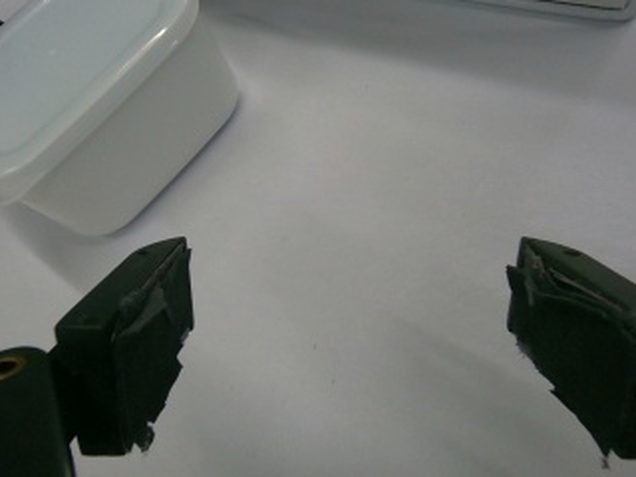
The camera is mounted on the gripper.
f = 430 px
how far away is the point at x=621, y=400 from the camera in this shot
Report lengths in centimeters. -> roughly 6.6 cm
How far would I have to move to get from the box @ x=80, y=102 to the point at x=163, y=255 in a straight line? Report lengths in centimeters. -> roughly 11.8 cm
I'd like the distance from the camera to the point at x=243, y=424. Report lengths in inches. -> roughly 6.2 in
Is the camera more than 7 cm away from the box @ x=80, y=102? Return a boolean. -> true
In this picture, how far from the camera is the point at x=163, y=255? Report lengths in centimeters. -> roughly 8.8 cm
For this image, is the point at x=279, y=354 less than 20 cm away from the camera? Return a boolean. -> true
